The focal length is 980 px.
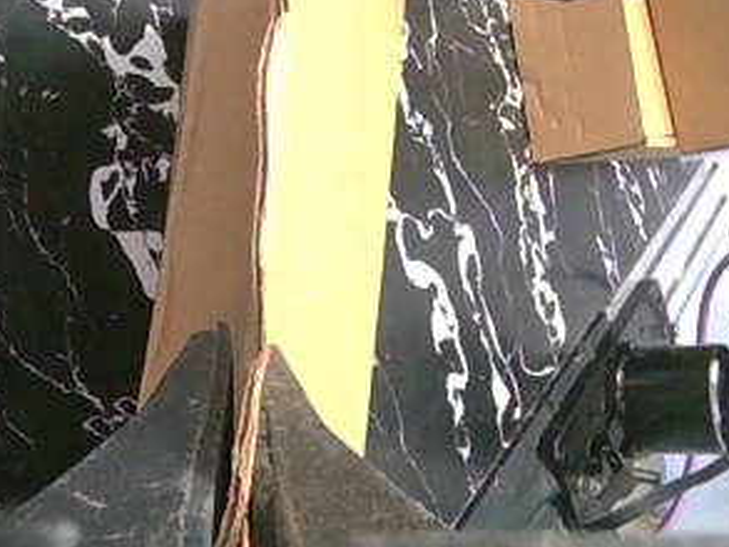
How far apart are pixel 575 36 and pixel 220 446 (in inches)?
18.62

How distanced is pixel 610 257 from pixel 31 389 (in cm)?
44.1

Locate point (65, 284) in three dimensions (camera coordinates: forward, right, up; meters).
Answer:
(0.283, -0.089, -0.003)

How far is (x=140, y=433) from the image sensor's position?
0.100 meters

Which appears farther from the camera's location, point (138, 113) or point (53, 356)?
point (138, 113)

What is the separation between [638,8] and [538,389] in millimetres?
210

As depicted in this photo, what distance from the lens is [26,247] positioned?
0.272m

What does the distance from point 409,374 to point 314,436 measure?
1.082 ft

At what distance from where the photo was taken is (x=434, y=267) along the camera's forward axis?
456 millimetres

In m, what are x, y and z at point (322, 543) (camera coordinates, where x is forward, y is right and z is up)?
(0.074, -0.003, -0.020)

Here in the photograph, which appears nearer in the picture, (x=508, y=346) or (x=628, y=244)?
(x=508, y=346)

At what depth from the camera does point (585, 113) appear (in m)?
0.537

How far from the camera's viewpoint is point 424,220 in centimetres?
45.3

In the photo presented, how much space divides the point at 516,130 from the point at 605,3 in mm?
80

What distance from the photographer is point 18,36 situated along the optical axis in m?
0.276

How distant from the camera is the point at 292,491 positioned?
0.086 meters

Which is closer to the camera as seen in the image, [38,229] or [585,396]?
[38,229]

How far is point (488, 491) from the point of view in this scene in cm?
47.7

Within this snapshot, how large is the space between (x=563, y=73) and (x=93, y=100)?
1.028 feet

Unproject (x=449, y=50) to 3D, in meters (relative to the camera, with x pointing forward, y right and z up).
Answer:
(0.490, 0.041, 0.111)

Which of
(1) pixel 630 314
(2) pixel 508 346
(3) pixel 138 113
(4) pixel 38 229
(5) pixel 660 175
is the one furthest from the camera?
(5) pixel 660 175

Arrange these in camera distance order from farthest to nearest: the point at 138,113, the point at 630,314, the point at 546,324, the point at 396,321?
the point at 630,314 → the point at 546,324 → the point at 396,321 → the point at 138,113

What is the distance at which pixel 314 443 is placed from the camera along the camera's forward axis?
10.0 centimetres
